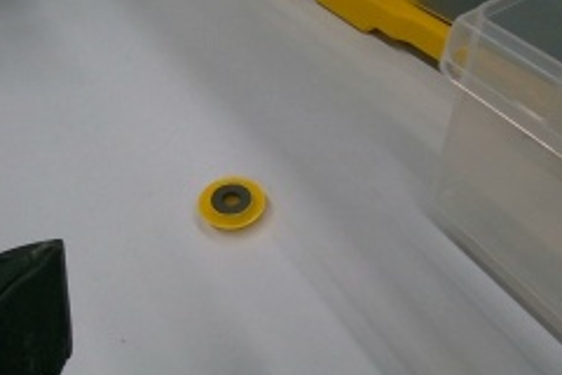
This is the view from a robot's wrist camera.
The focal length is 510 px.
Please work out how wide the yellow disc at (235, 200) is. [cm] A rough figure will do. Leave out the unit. 3
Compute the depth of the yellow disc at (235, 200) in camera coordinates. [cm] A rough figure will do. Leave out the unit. 23
